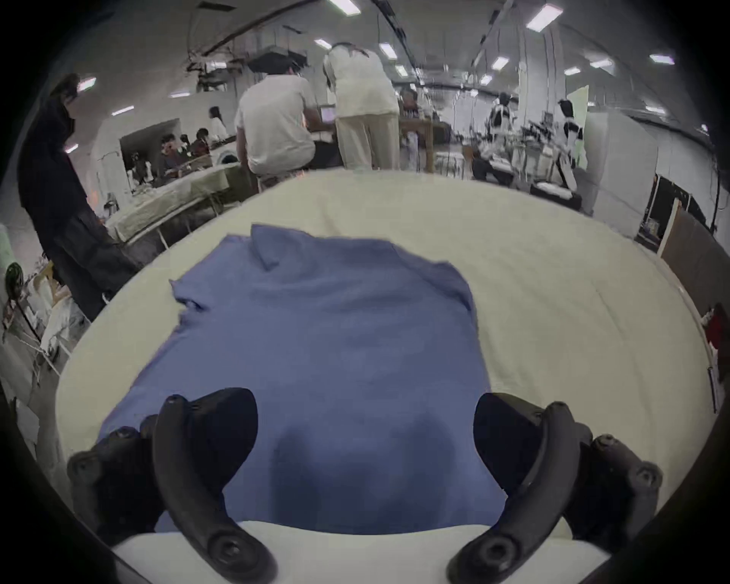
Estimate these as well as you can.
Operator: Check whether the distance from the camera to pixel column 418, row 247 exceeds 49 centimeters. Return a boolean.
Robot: False
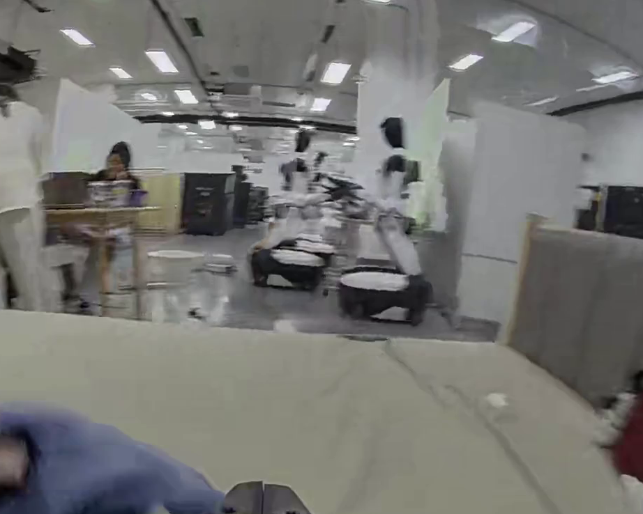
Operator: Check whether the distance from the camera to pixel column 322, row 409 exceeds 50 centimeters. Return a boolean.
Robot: True
